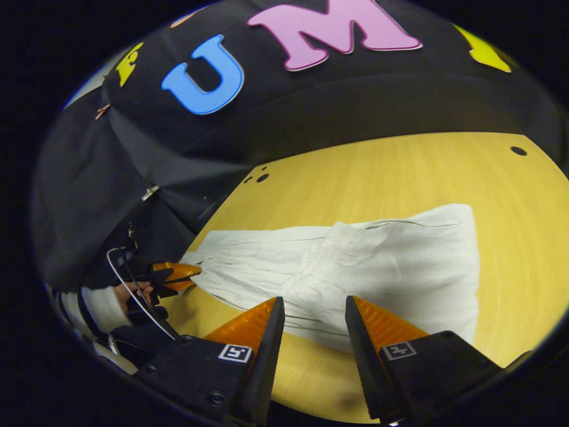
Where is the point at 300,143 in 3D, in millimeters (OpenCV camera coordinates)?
(49, -281, 628)

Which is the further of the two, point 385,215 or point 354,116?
point 354,116

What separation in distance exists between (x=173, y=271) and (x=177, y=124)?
687 mm

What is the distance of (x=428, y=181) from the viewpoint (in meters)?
0.312

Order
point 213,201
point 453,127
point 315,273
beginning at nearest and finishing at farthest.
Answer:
point 315,273, point 453,127, point 213,201

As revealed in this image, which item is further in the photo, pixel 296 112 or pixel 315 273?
pixel 296 112

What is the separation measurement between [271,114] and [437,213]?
56.4 cm

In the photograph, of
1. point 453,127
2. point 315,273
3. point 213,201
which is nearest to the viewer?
point 315,273

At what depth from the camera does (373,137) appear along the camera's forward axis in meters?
0.520

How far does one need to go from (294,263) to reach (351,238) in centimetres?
10.9

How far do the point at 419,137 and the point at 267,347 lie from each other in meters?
0.661

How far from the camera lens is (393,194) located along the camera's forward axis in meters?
0.342

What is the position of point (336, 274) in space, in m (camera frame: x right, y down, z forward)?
(0.073, 0.101, 0.253)

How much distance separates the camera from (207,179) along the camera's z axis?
0.899m

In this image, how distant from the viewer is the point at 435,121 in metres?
0.374

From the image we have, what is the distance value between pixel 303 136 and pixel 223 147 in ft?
1.117

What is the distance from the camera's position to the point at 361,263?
24.4cm

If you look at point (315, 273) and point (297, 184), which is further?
point (297, 184)

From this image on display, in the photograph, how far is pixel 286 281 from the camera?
0.293 meters

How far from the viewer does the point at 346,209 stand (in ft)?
1.250

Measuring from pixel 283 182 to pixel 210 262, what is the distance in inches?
14.07

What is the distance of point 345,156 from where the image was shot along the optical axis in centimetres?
55.1

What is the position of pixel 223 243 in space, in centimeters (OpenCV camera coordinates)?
(-15.8, 8.5, 46.6)
